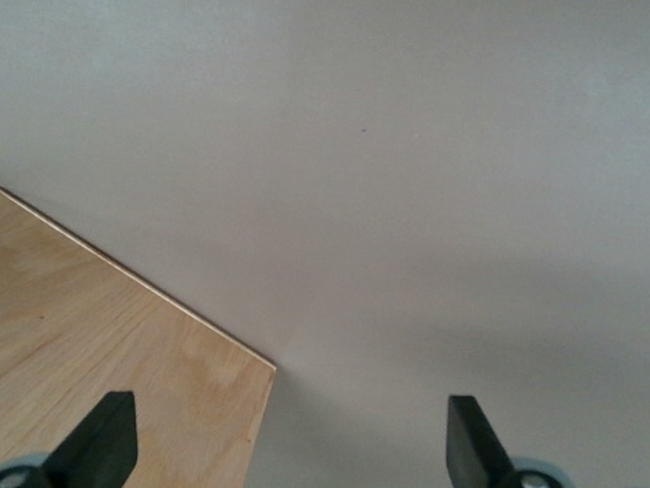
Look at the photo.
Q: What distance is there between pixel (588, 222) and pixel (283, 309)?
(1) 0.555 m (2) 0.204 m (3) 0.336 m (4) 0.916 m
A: 3
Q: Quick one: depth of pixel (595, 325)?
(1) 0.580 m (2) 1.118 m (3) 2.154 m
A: 1
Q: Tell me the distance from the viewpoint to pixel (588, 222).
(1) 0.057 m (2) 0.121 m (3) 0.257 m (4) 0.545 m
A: 4
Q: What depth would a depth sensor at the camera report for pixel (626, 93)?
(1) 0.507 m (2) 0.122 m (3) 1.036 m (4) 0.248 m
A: 1
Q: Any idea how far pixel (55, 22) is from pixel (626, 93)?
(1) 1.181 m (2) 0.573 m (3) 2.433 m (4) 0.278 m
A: 2
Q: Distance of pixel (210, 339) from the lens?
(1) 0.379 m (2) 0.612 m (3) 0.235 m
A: 2
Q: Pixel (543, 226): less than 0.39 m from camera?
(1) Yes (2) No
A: 2
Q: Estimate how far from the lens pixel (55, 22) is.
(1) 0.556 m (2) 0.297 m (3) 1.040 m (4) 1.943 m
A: 1
